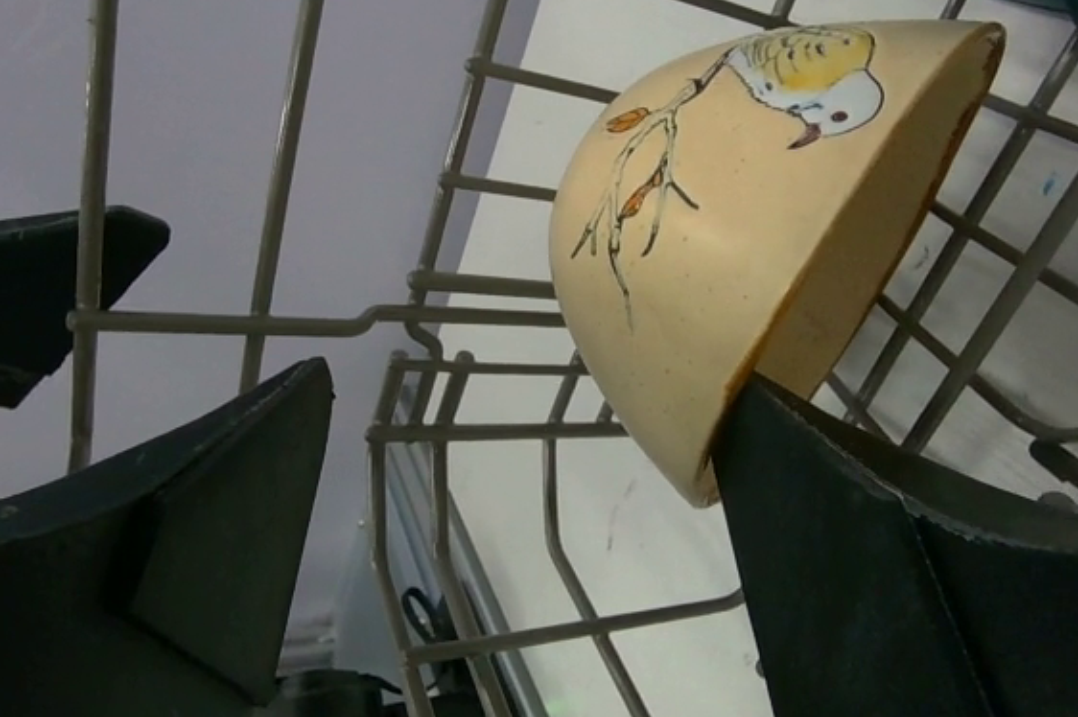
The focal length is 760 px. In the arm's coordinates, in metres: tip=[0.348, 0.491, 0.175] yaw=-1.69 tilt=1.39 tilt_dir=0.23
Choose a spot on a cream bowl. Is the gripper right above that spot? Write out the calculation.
Cream bowl: pixel (756, 238)
Going straight down, the gripper lands at: (983, 421)
Offset right in the picture: about 0.055 m (as if seen from straight overhead; perspective puts the point's pixel left of the landing spot)
Offset up in the picture: about 0.013 m
Picture right, in the arm's axes = (cos(yaw), sin(yaw)) = (cos(-1.69), sin(-1.69)) = (-0.119, -0.993)
Picture up, in the arm's axes = (-sin(yaw), cos(yaw)) = (0.993, -0.119)
Move = offset right * picture right + offset up * picture up = 0.055 * (-0.119, -0.993) + 0.013 * (0.993, -0.119) = (0.006, -0.056) m
Goal = tip + move = (0.348, 0.491) + (0.006, -0.056) = (0.354, 0.435) m
Length of the move = sqrt(0.006^2 + (-0.056)^2) = 0.056 m
Lined up (within 0.02 m)? 0.056 >= 0.02, so no
